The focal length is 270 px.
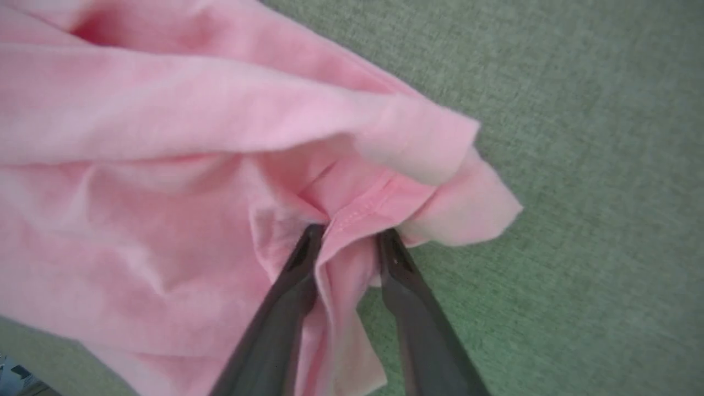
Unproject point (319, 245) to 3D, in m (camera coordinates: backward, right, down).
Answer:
(-0.088, -0.011, 0.015)

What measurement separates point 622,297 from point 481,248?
0.053 meters

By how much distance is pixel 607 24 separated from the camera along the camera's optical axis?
0.281 ft

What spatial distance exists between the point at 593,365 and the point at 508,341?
3.3 cm

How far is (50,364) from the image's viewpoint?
0.126 meters

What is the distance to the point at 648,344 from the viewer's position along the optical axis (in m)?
0.092

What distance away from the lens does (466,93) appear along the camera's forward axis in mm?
89

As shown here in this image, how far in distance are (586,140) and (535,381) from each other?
0.088 m

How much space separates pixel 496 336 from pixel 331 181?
0.267 ft

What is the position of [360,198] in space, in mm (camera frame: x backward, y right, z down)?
(-94, 3, 0)

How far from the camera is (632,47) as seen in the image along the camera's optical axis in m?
0.086

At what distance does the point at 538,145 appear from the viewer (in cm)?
8.9

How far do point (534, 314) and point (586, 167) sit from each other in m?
0.053

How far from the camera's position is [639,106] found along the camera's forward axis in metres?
0.087

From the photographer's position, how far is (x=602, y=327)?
0.305 feet

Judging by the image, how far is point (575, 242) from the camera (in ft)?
0.298

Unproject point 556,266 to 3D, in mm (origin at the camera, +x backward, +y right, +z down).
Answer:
(-92, 70, 24)

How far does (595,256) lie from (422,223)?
0.205 ft
